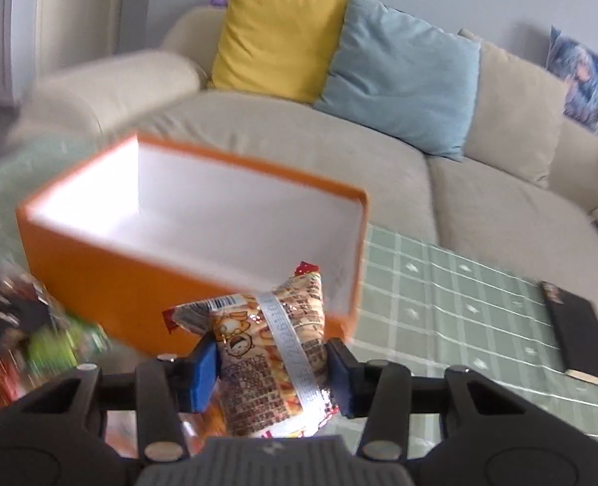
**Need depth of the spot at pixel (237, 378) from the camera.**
About 4.8 inches

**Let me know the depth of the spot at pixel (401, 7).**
About 45.2 inches

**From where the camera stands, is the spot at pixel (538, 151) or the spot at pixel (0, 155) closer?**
The spot at pixel (538, 151)

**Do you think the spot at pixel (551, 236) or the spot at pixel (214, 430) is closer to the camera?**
The spot at pixel (214, 430)

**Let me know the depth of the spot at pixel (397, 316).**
About 16.9 inches

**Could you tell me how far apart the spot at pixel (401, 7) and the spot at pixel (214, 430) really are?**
About 56.6 inches

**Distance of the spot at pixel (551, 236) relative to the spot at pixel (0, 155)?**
About 88.5 inches

